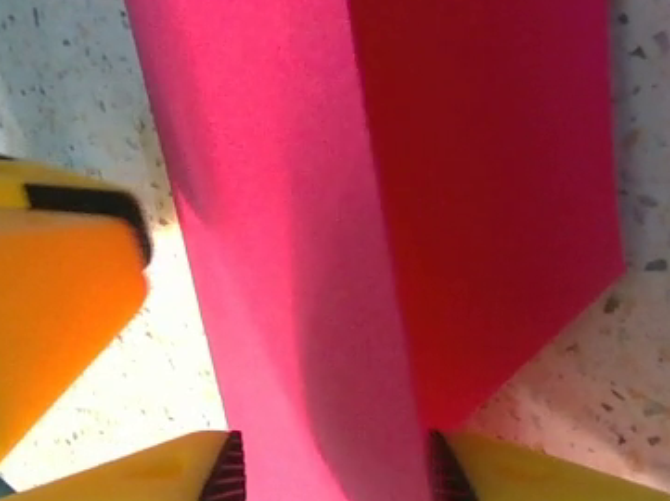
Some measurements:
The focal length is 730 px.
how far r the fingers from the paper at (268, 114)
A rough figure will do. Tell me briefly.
About 5 centimetres.
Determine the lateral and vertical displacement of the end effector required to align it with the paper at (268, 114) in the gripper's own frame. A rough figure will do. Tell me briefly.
Shift 1 centimetre left and 4 centimetres up.
